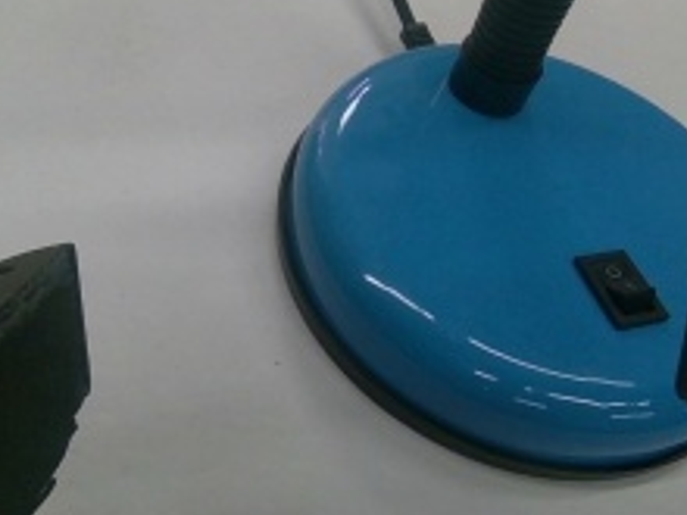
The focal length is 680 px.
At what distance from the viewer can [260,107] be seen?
0.720 ft

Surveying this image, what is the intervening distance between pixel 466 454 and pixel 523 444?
1.3 cm

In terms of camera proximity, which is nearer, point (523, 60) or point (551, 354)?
point (551, 354)

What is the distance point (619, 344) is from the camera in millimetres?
156

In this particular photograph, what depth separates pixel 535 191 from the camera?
0.182 meters

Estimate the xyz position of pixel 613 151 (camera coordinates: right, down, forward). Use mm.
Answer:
(77, -30, 198)

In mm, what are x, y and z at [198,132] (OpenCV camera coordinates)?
(-45, -38, 207)

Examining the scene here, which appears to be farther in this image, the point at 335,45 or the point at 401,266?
the point at 335,45

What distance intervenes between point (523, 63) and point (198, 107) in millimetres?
99

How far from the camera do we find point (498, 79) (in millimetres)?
191

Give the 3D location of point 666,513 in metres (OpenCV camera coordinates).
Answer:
(0.075, 0.059, 0.159)

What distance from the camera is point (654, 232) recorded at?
18.0cm

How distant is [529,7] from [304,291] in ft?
0.306

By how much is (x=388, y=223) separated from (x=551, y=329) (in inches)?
1.77

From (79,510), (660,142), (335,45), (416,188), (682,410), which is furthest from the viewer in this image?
(335,45)

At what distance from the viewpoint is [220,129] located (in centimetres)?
21.0

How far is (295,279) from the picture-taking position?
17.3 centimetres

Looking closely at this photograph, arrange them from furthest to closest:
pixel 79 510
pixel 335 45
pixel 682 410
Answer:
pixel 335 45 > pixel 682 410 > pixel 79 510

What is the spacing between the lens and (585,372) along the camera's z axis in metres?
0.151

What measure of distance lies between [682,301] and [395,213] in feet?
0.238

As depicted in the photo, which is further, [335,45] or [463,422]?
[335,45]

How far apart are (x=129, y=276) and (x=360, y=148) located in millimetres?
69

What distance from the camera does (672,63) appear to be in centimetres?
28.2
